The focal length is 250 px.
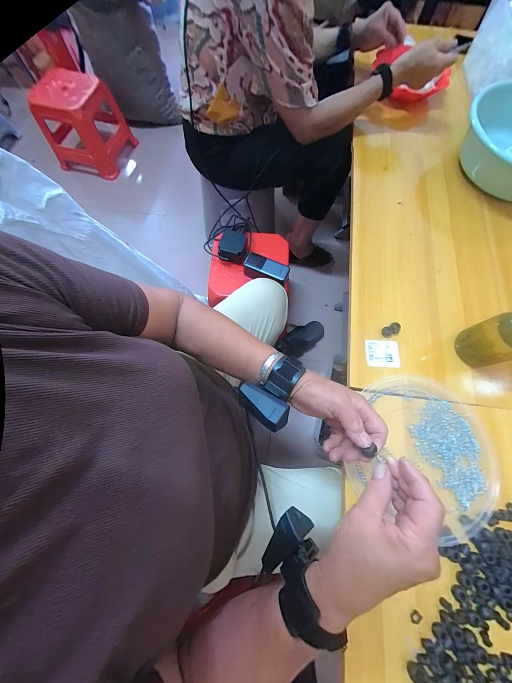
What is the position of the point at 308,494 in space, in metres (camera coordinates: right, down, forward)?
(0.098, 0.283, 0.465)

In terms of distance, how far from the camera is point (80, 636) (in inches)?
5.76

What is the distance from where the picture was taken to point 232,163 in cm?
72.7

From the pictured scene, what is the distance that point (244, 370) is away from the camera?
0.339 meters

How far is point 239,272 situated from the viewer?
2.456 feet

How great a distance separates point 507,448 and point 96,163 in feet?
5.183

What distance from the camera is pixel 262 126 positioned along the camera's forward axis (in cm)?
65.9

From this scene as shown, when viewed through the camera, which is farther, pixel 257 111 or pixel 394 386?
pixel 257 111

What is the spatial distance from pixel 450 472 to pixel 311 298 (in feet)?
2.520

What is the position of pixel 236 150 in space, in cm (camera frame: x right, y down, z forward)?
(-5.2, -52.8, 69.3)

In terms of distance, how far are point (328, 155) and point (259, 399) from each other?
2.315ft

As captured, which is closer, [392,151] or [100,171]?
[392,151]

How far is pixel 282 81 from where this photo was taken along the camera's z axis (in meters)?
0.542

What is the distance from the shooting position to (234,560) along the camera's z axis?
1.336 ft

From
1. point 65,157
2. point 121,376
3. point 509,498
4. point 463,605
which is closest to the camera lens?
point 121,376

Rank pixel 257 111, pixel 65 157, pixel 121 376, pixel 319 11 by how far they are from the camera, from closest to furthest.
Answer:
1. pixel 121 376
2. pixel 257 111
3. pixel 319 11
4. pixel 65 157

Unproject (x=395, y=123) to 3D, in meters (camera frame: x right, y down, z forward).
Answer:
(0.391, -0.611, 0.705)

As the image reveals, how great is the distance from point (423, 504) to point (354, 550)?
0.069 meters

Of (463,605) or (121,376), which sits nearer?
(121,376)

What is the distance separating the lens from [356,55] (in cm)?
74.4

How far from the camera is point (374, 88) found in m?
0.573

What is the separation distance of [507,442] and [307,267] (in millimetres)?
872

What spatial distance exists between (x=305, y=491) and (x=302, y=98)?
84.5cm
